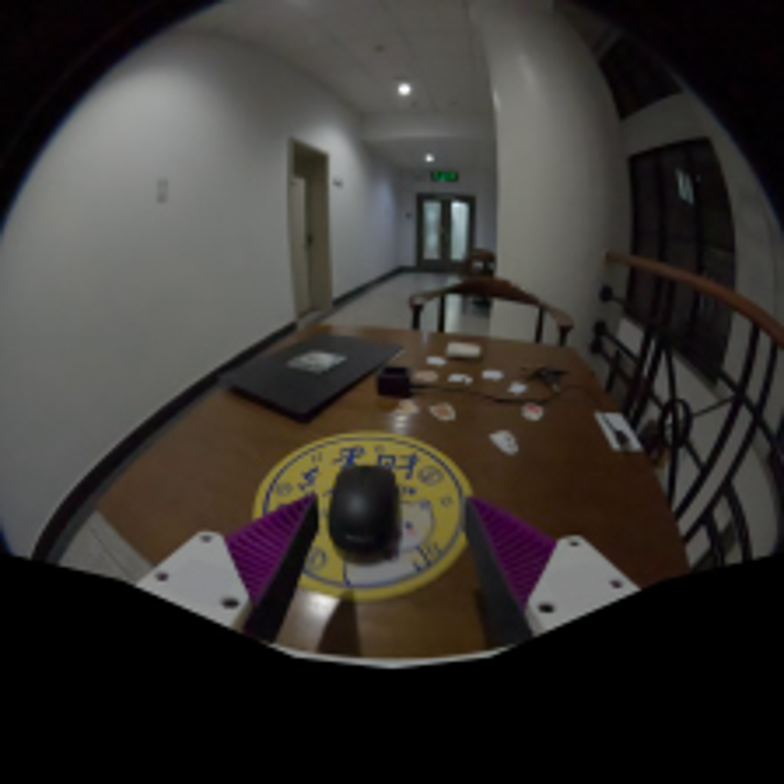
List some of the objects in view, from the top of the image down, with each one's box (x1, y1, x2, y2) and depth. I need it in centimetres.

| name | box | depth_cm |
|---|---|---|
| wooden chair | [410, 276, 574, 346] | 130.3 |
| black laptop | [220, 336, 402, 420] | 48.8 |
| small black box | [378, 368, 413, 399] | 47.1 |
| white sticker | [396, 399, 420, 416] | 45.2 |
| white sticker | [522, 402, 542, 420] | 43.9 |
| white sticker | [430, 402, 455, 420] | 44.3 |
| round yellow mouse pad | [252, 430, 472, 602] | 30.2 |
| white sticker | [490, 430, 518, 455] | 37.9 |
| black computer mouse | [329, 466, 399, 560] | 23.1 |

